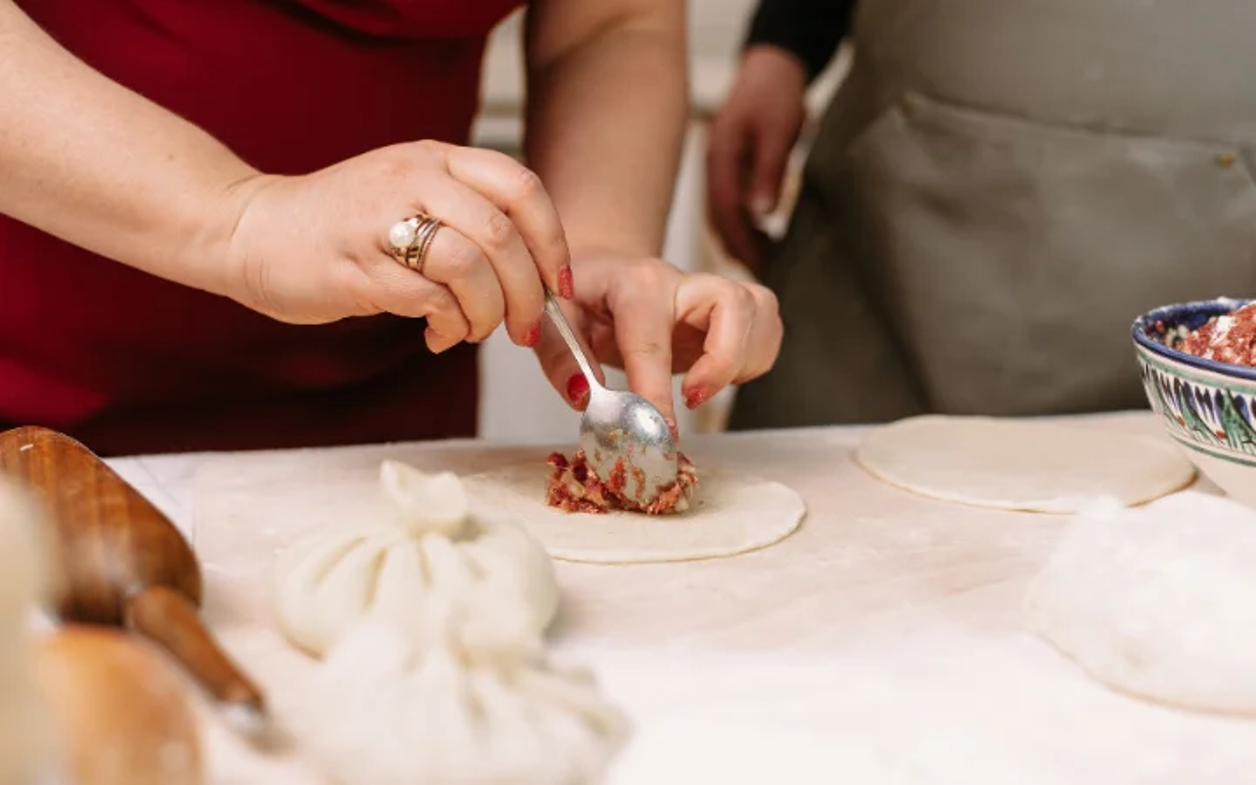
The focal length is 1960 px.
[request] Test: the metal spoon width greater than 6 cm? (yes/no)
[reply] No
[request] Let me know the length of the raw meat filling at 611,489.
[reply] 5.5 cm
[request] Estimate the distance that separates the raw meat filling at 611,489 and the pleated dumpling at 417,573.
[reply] 15.0 cm
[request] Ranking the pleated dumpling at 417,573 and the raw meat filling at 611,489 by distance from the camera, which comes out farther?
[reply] The raw meat filling
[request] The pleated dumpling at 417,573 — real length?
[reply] 8.9 cm
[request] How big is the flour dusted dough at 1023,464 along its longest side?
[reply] 14.5 cm
